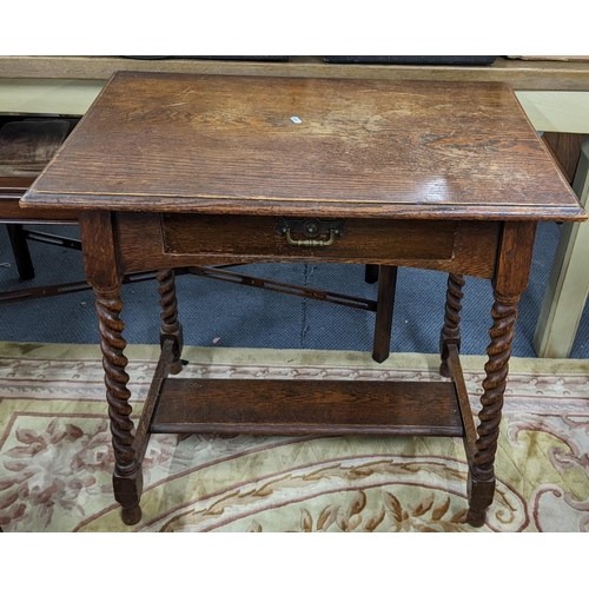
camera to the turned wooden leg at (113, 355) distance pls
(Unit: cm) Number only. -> 183.2
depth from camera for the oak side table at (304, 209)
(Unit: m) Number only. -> 1.622
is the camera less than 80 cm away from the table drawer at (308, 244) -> No.
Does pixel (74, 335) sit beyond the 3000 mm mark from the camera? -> No.
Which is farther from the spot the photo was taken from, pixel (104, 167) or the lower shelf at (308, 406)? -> lower shelf at (308, 406)
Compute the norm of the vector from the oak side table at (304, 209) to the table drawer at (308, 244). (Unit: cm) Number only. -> 9.2
